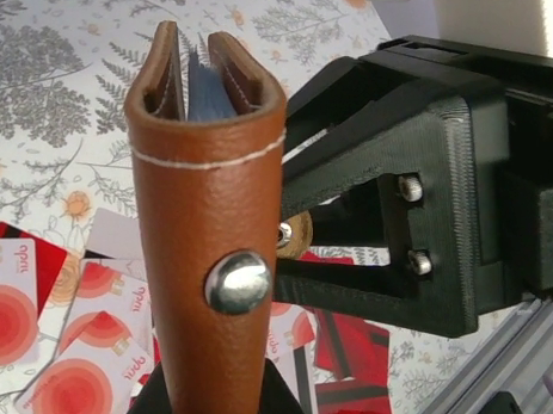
Could you estimate how far the spot at x=71, y=173 is from the camera (mm)?

about 383 mm

Estimate the depth separation of the spot at x=17, y=210 relative to the spot at x=448, y=217. Answer in mm.

about 220 mm

Give me the range from the camera to the spot at x=86, y=123. Answer in mm.

about 402 mm

Give me the depth of the spot at x=29, y=67. Answer in mm.

about 387 mm

